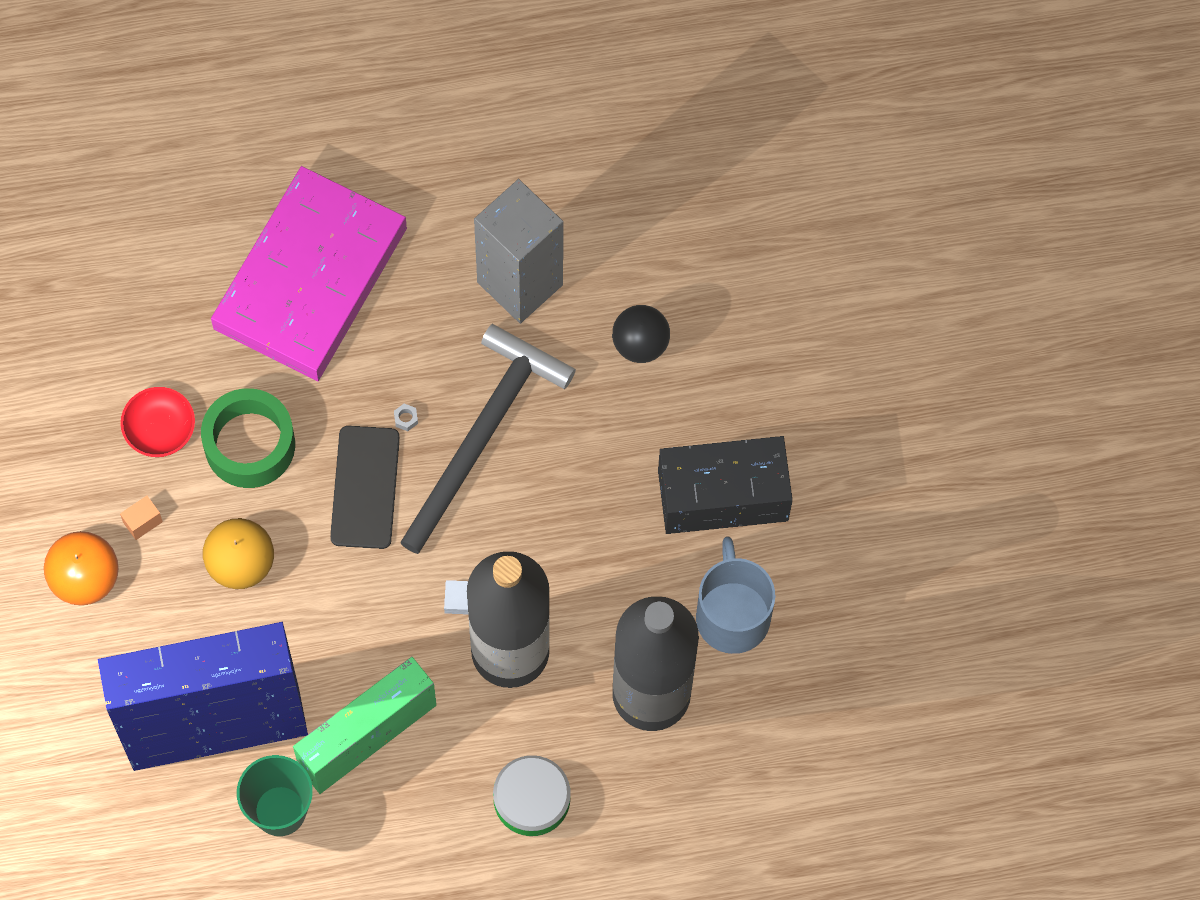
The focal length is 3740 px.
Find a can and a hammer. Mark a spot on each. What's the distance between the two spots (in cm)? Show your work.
Can: pixel (531, 795), depth ~ 409.8 cm
Hammer: pixel (485, 425), depth ~ 424.4 cm
Gap in the image plane ~ 41.0 cm
Depth gap = 424.4 - 409.8 = 14.6 cm
Straight-line distance = sqrt(gap in the image plane**2 + depth gap**2) = sqrt(41.0**2 + 14.6**2) = 43.5 cm
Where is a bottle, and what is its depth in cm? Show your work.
Location: (509, 619)
Opposite edges: (469, 619), (549, 619)
Size in the image = 549 - 469 = 80 px
True size ~ 8.6 cm
Distance = focal length * true size / size in the image = 3740 * 8.6 / 80 = 402.1 cm
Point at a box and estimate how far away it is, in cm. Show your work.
Location: (203, 696)
Opposite edges: (109, 716), (296, 678)
Size in the image = sqrt((296 - 109)**2 + (716 - 678)**2) = 191 px
True size ~ 19.8 cm
Distance = focal length * true size / size in the image = 3740 * 19.8 / 191 = 387.7 cm
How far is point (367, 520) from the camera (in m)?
4.22
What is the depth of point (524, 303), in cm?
426.2
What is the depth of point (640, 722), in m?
4.13
